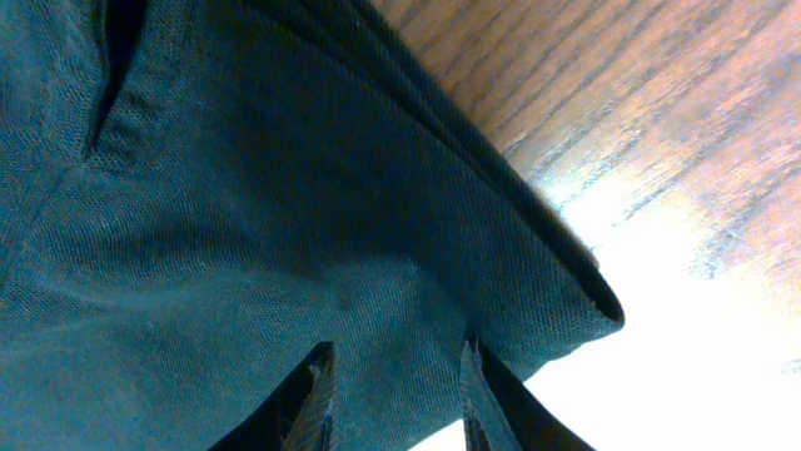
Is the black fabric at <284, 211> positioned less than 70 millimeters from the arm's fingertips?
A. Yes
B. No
A.
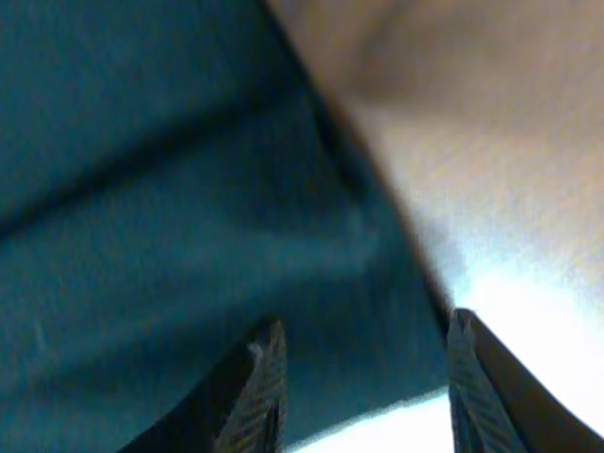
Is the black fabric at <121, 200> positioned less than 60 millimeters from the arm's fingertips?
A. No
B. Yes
A.
